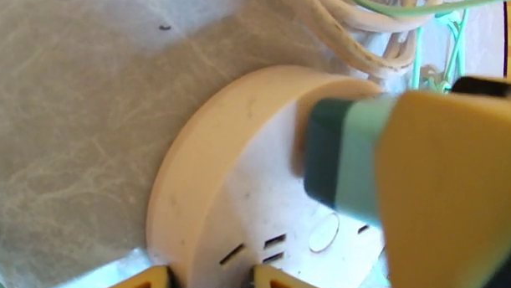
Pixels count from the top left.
The alignment correction needed for the plug at pixel (343, 159) in the end effector's frame is 2.9 centimetres right and 3.9 centimetres up.
From the viewpoint of this photo, the plug at pixel (343, 159) is 7.3 centimetres away.
